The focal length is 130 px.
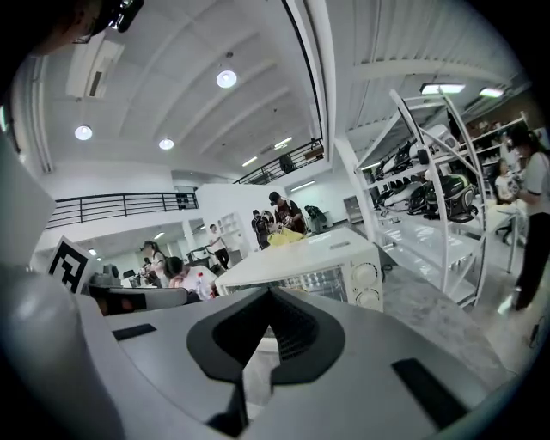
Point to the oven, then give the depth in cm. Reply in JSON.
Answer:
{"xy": [331, 266], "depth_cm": 25.6}

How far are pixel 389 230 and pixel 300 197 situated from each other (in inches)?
151.14

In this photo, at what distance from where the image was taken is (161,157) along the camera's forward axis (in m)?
3.799

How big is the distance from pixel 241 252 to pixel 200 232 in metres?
2.454

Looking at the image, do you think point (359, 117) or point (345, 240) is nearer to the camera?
point (345, 240)

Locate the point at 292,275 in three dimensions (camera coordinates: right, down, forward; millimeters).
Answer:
(48, 125, 285)

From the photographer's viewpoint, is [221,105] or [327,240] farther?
[221,105]

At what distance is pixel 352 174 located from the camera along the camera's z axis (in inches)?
96.98

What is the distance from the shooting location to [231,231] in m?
4.253

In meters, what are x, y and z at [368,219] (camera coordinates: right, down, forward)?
(2.139, -0.042, 2.483)

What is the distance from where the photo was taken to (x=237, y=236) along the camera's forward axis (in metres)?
4.218

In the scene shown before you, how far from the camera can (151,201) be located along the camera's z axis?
3554 millimetres

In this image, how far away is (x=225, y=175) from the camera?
6.052m

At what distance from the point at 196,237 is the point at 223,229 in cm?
192.7

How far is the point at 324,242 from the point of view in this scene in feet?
1.320

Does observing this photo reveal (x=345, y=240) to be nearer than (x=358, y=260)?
No

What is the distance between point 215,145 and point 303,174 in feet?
13.725

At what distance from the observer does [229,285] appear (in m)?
0.347
